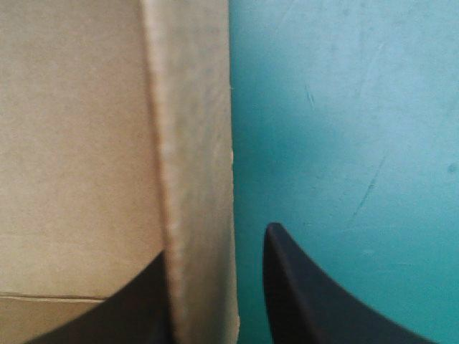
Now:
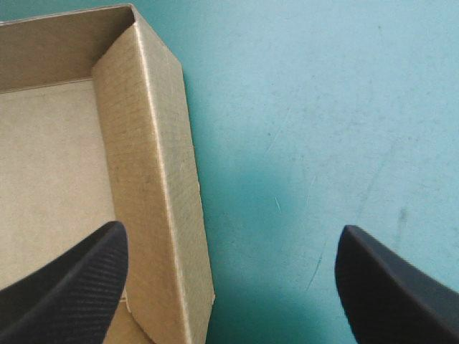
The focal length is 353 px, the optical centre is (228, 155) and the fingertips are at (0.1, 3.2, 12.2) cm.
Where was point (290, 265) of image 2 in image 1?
[323, 193]
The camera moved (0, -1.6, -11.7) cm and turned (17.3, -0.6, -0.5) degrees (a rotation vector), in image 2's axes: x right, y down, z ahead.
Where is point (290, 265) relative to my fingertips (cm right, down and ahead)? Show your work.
In image 1: (323, 193)
Lens distortion: small
Without the rotation = (323, 193) rotated by (-17.3, 0.6, 0.5) degrees = (334, 309)
Disparity in x = 334 - 290 = 44 px
Pixels from centre = 334 - 228 = 106 px
Depth = (focal length × move right - pixels from centre × move ahead) / disparity = (353 × 0 - 106 × (-11.7)) / 44 = (0 - (-1240.2)) / 44 = 1240.2 / 44 = 28.2 cm
Right of the camera = (x - centre x) × depth / focal length = (290 - 228) × 28.2 / 353 = 5.0 cm
Down from the camera = (y - centre y) × depth / focal length = (265 - 155) × 28.2 / 353 = 8.8 cm
From the fingertips = (right, down, depth) - fingertips = (5.0, 8.8, 28.2) - (0.1, 3.2, 12.2) = (4.9, 5.6, 16.0) cm
If I closed now, would that point be between the fingertips? no
